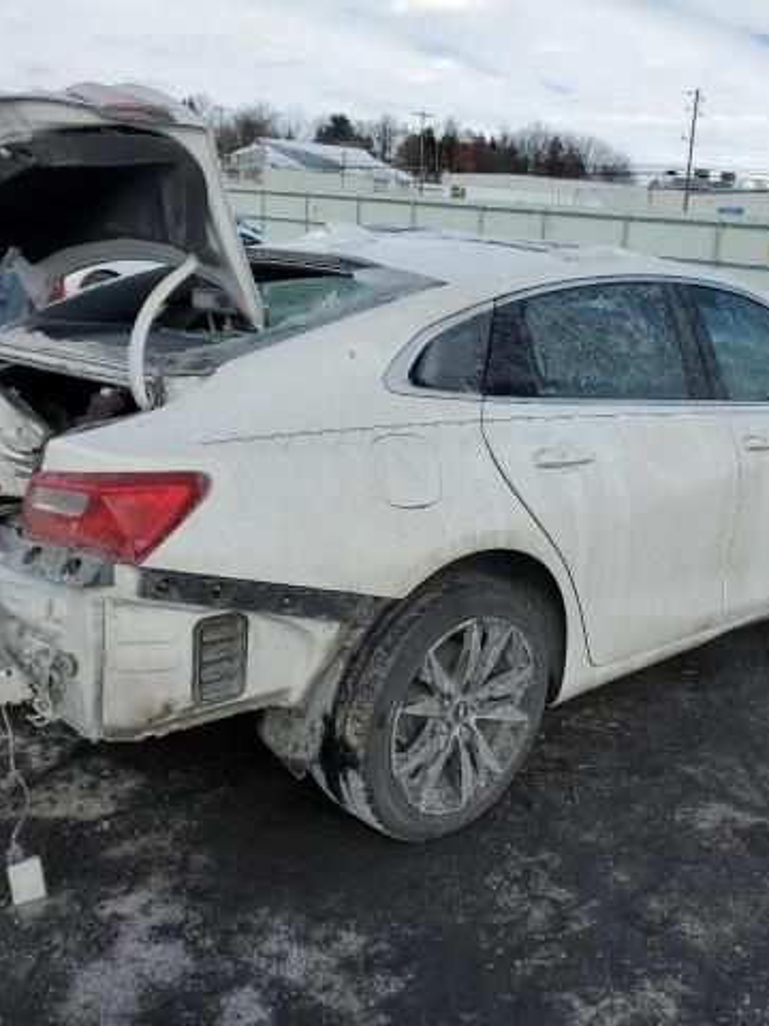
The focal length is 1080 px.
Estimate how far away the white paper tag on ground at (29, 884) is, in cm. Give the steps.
Edges: (22, 857), (32, 903)
Actual size ≈ 11.7 cm
Size in the image = √((32 - 22)² + (903 - 857)²) = 47 px
Distance = focal length × actual size / size in the image = 1080 × 11.7 / 47 = 268.9 cm
